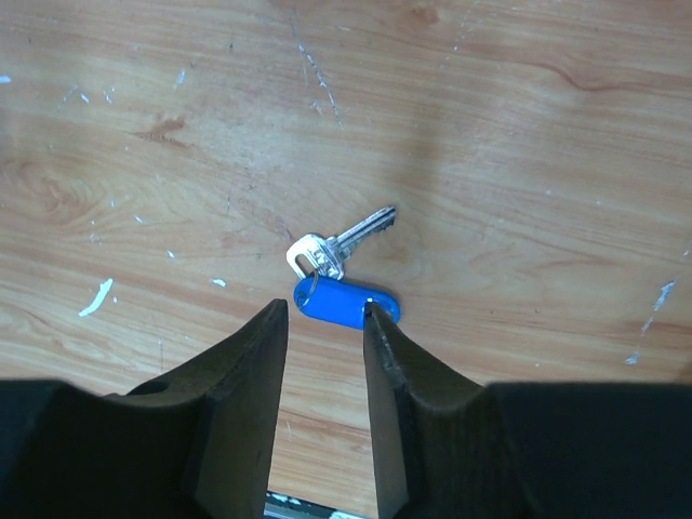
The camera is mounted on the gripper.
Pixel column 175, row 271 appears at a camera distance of 20.2 centimeters.
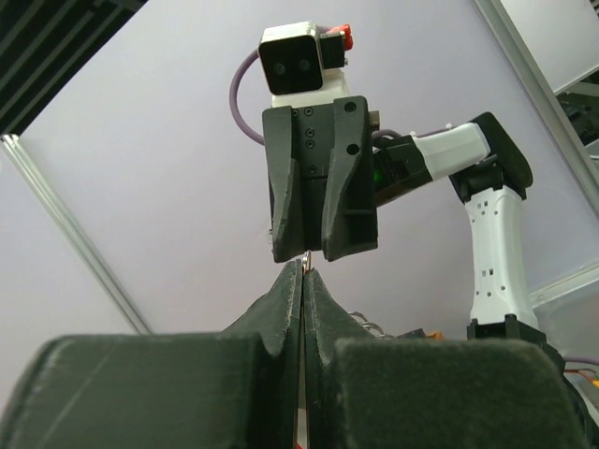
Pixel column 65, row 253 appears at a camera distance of 91.2 centimeters.
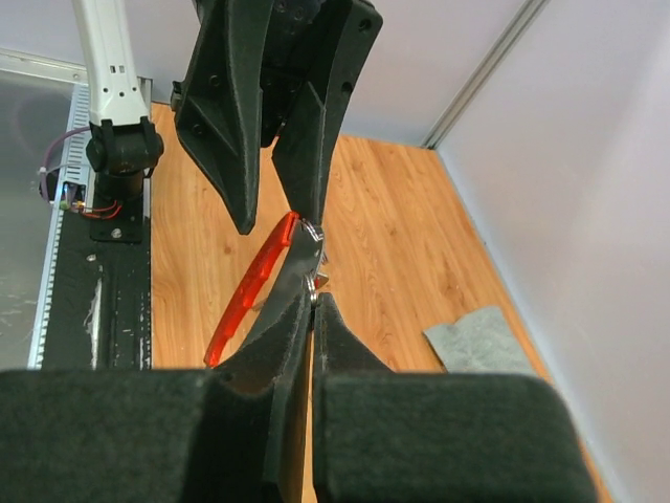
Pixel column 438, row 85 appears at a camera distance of 99.7 centimeters.
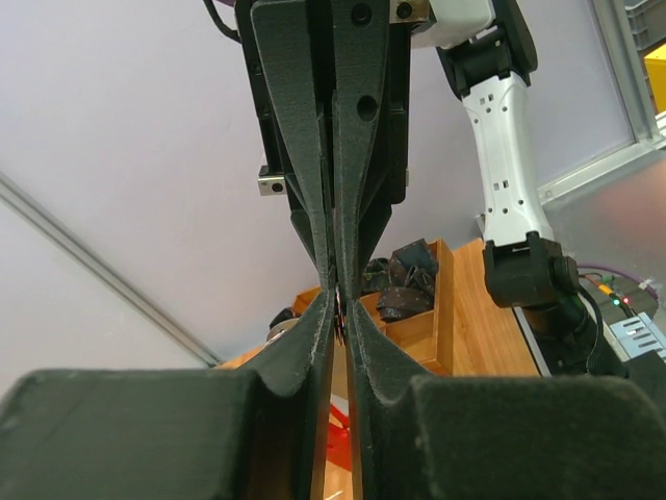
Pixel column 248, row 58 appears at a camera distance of 16.8 centimeters.
